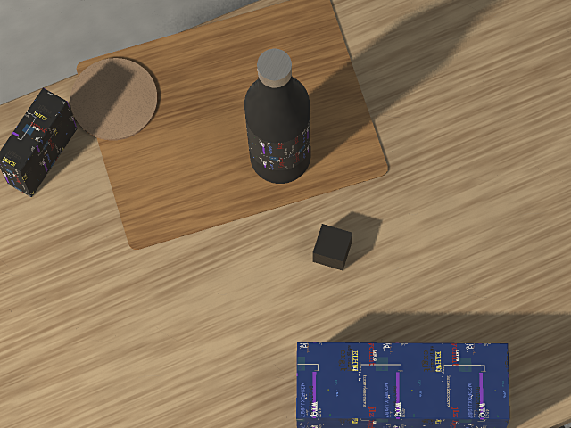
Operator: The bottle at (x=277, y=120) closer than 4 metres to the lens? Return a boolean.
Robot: true
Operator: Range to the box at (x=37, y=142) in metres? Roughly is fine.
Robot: 1.8 metres
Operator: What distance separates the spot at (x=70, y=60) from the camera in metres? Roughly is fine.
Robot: 2.7 metres
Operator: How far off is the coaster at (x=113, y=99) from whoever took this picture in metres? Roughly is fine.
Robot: 1.9 metres
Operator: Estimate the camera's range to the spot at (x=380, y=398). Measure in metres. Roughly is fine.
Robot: 1.8 metres
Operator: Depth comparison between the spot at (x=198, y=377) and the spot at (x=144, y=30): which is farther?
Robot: the spot at (x=144, y=30)
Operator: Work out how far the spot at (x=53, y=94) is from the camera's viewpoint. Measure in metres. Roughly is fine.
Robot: 1.9 metres
